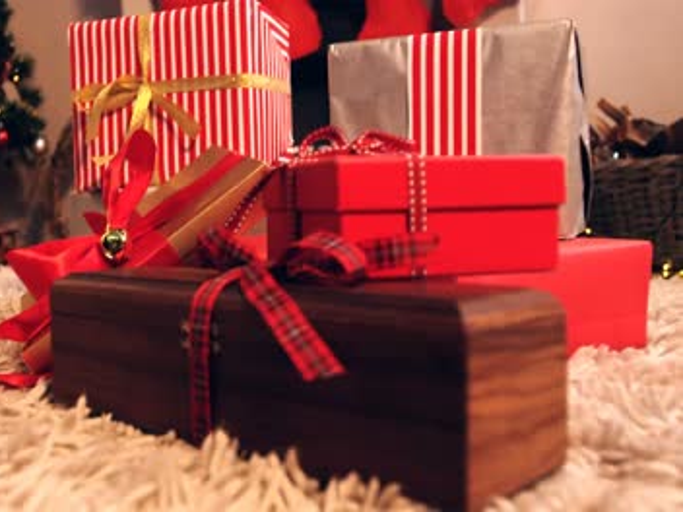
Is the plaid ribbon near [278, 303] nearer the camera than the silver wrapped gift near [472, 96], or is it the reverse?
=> The plaid ribbon.
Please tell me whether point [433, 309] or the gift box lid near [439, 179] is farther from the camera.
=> The gift box lid near [439, 179].
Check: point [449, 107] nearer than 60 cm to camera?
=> No.
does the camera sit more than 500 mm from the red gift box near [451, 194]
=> Yes.
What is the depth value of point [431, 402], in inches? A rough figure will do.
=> 28 in.
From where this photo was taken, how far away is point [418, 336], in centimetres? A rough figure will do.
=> 72 cm.
